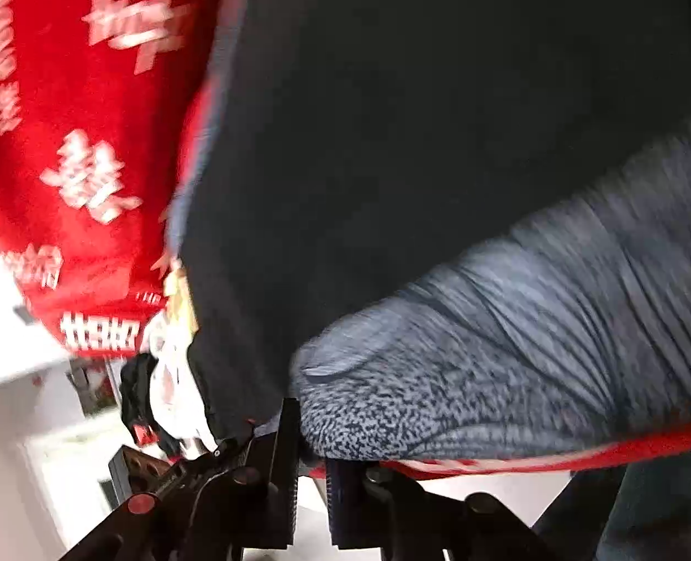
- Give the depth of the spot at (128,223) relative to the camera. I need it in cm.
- ~55.8 centimetres
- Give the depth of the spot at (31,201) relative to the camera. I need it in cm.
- ~47.5 centimetres
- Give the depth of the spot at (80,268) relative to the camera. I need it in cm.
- ~68.6 centimetres
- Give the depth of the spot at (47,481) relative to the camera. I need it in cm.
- ~202.9 centimetres
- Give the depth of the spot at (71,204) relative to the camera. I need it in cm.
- ~50.1 centimetres
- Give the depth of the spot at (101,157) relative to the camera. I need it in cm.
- ~41.5 centimetres
